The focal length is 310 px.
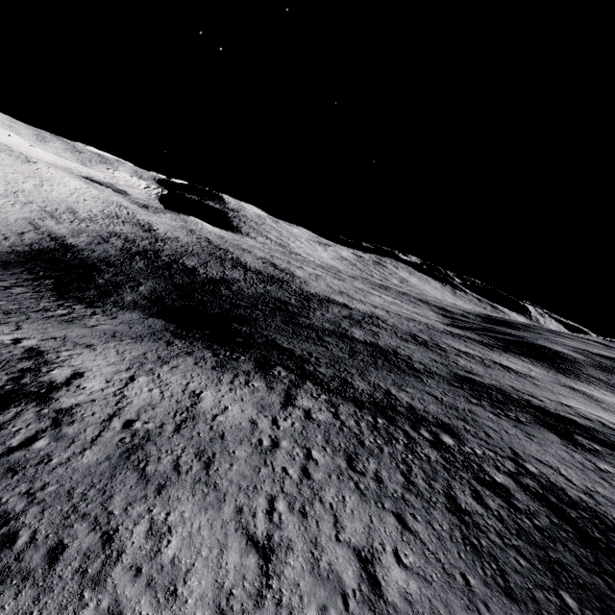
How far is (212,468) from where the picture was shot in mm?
11914

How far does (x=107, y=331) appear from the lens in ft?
93.6

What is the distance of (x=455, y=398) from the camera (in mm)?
27516

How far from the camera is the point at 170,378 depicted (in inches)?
782

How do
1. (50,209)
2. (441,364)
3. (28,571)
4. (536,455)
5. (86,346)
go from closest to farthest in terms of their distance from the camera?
(28,571), (536,455), (86,346), (441,364), (50,209)

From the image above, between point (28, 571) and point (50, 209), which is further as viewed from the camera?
point (50, 209)

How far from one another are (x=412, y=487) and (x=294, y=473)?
216 inches

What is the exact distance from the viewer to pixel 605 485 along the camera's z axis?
17.3 m

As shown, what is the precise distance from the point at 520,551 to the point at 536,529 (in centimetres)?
204

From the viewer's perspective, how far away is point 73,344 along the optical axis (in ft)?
74.8

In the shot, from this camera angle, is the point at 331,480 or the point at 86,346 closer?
the point at 331,480

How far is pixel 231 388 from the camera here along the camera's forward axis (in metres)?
20.0

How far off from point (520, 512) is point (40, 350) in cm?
2850

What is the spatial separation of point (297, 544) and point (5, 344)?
2251 cm

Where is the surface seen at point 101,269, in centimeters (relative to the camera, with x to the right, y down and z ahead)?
(-3668, -675, 5472)

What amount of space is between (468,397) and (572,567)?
18.1 m

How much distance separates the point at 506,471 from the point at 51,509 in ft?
66.2

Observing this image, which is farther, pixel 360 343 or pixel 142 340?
pixel 360 343

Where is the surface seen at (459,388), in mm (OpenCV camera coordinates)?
(15177, 8091, 30641)

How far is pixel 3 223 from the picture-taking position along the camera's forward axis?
58.7 m

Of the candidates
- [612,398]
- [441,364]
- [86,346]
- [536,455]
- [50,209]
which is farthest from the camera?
[50,209]

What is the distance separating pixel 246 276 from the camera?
7550cm

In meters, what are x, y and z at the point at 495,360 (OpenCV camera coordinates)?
(31.08, 8.82, 50.88)
